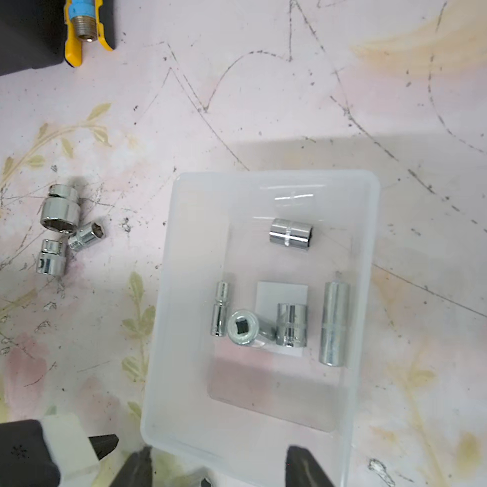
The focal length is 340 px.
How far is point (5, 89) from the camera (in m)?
0.38
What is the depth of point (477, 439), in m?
0.19
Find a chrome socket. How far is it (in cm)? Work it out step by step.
Location: (291, 313)
Endpoints: (290, 346), (292, 304)
Span in the image = √((292 − 290)² + (346 − 304)²) = 42 px
Physical span ≈ 2.7 cm
Distance from the camera = focal length × physical span / span in the image = 340 × 2.7 / 42 = 21.9 cm
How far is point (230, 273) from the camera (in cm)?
25.4
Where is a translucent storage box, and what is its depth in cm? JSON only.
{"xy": [235, 402], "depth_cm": 24.4}
